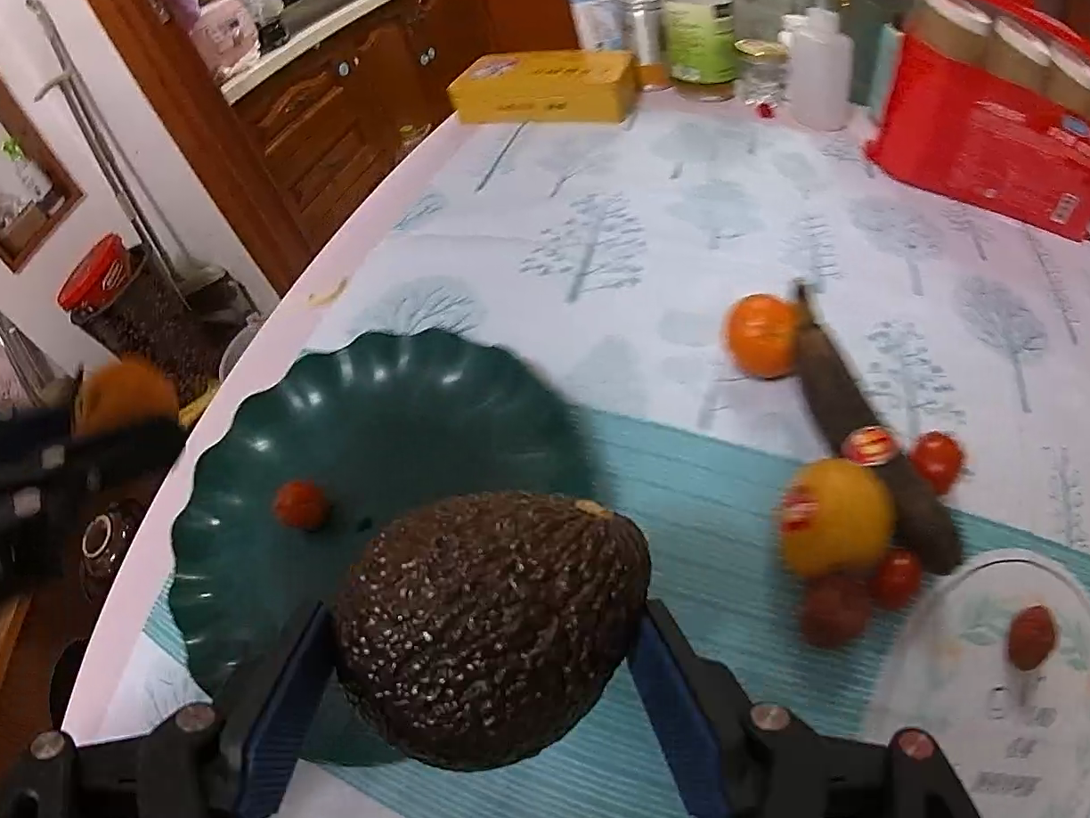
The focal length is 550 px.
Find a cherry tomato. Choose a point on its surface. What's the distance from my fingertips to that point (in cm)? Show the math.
Where the fingertips would meet: pixel (485, 614), depth: about 12.9 cm
Cherry tomato: pixel (299, 503), depth: about 27.2 cm
Ahead = object depth - fingertip depth = 27.2 - 12.9 = 14.3 cm
Right of the fingertips: about -9.6 cm
Down from the fingertips: about -1.6 cm
Straight-line distance = sqrt(ahead^2 + right^2 + down^2) = sqrt(14.3^2 + (-9.6)^2 + (-1.6)^2) = 17.3 cm
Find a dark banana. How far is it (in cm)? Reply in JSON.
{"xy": [871, 448], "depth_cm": 20.7}
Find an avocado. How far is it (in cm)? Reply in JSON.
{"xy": [492, 632], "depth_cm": 9.8}
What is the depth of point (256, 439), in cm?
31.8
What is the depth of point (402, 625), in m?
0.100
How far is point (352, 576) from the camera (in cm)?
11.4
